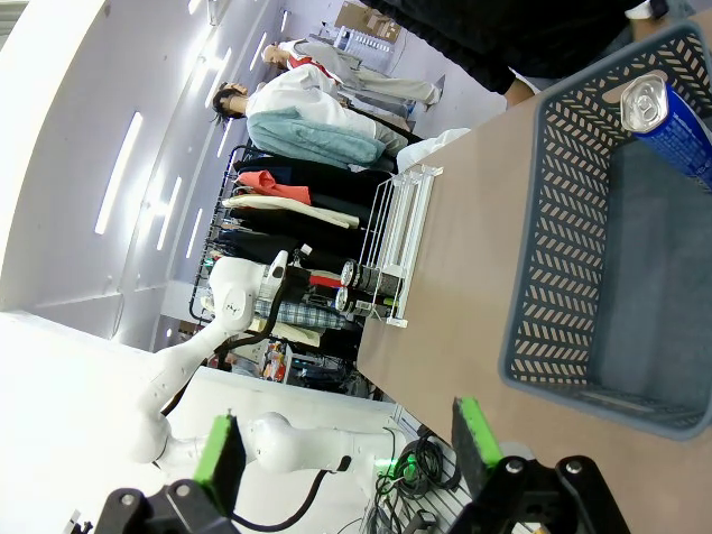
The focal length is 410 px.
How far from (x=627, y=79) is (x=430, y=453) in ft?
2.68

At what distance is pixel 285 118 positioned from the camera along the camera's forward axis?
160.6cm

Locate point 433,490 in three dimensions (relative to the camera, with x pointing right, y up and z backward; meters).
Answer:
(0.171, -0.492, -0.791)

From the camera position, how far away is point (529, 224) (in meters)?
0.36

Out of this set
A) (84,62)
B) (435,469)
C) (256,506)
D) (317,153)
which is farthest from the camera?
(84,62)

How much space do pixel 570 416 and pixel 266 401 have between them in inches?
53.27

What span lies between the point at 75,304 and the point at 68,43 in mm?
2088

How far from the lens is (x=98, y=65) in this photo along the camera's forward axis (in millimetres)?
2218

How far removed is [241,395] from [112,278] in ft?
9.18

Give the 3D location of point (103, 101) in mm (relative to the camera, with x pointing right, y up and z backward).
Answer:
(-1908, 1263, -2482)

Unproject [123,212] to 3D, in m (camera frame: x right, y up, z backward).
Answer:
(-2.207, 0.526, -3.410)

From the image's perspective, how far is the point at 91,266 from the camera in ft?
9.91

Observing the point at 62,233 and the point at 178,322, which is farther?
the point at 178,322

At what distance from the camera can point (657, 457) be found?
0.875 feet

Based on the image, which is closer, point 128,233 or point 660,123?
point 660,123

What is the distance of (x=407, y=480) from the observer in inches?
33.66

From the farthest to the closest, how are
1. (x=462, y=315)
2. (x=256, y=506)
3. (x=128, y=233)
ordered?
(x=128, y=233) > (x=256, y=506) > (x=462, y=315)

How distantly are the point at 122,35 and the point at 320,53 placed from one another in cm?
156.1

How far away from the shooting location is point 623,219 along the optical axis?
0.39 meters

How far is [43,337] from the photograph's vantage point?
125.5cm

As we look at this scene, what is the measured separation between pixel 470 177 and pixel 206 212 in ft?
16.40

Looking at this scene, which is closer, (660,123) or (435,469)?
(660,123)

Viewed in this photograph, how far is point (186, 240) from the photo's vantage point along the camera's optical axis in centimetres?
512.8
